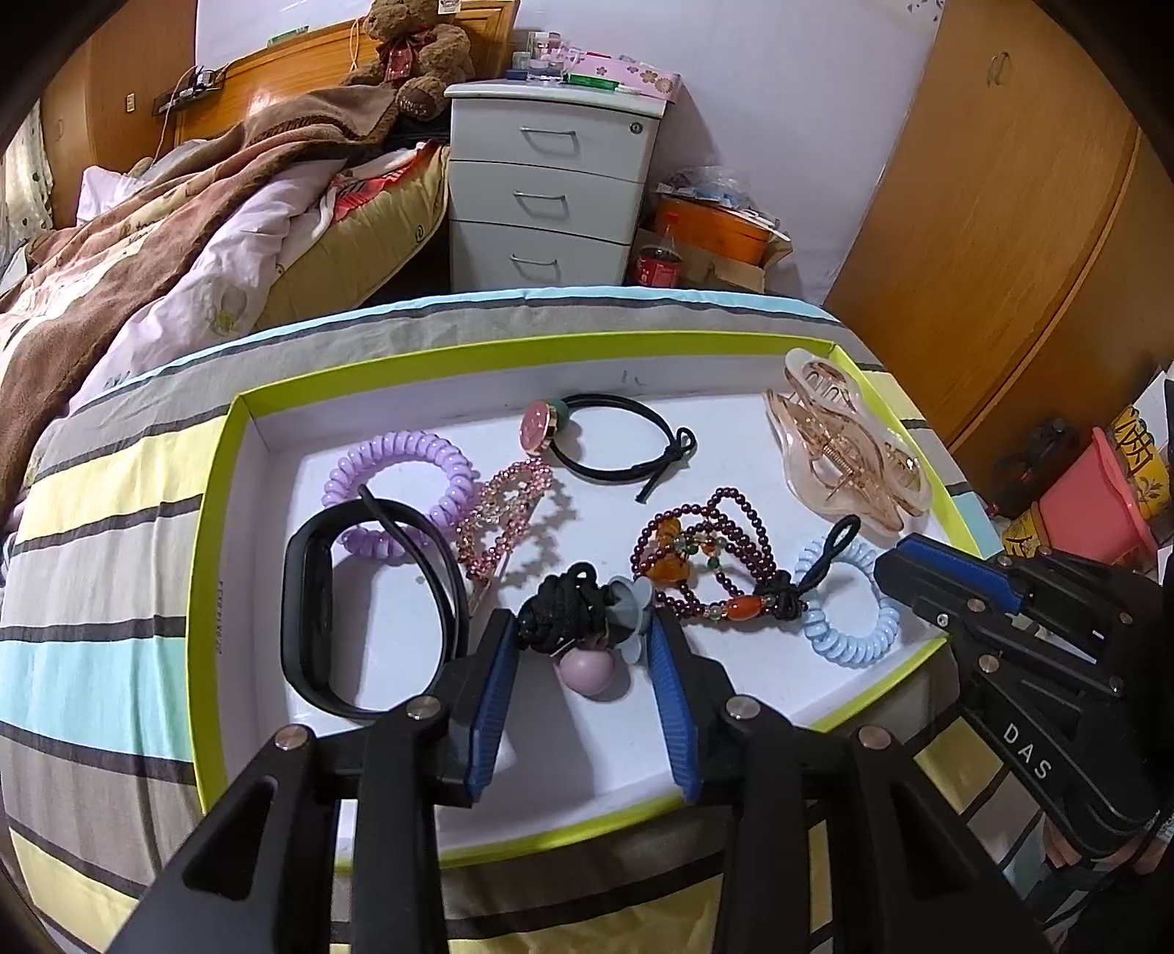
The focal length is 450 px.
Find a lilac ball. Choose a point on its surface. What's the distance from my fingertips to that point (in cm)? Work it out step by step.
Where the fingertips would meet: at (579, 622), depth ≈ 13.1 cm
Lilac ball: at (585, 671), depth ≈ 11.6 cm
Ahead = object depth - fingertip depth = 11.6 - 13.1 = -1.5 cm
Right of the fingertips ≈ 0.1 cm
Down from the fingertips ≈ 1.0 cm
Distance = √(ahead² + right² + down²) = √((-1.5)² + 0.1² + 1.0²) = 1.8 cm
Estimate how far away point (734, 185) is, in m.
0.932
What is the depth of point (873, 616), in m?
0.153
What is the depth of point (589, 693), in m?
0.119
